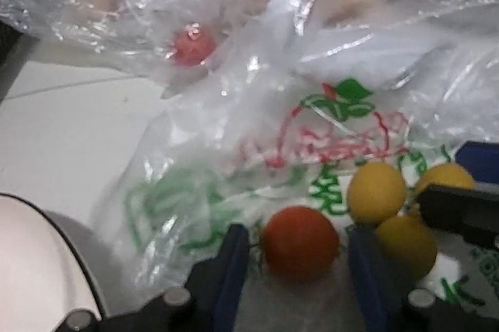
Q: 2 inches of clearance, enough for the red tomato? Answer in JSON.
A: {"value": true}
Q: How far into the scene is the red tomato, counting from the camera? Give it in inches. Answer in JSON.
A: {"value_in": 4.3}
